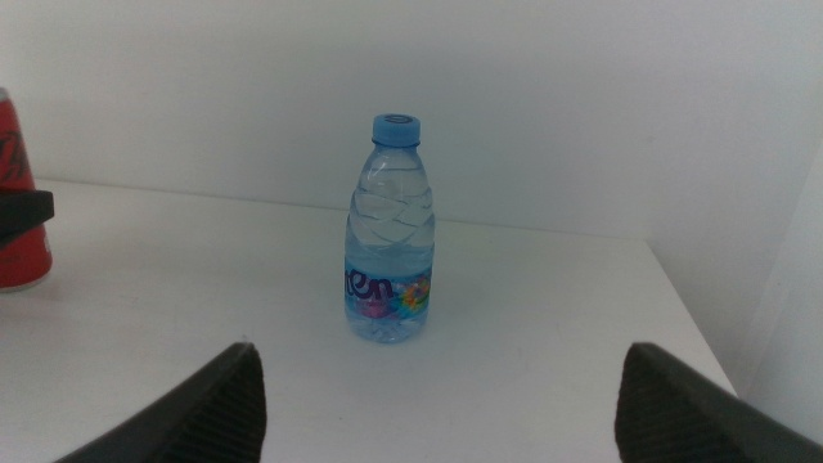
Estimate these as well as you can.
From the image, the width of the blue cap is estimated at 30 millimeters.
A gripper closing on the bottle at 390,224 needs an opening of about 63 millimeters.
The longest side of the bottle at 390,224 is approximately 167 millimeters.
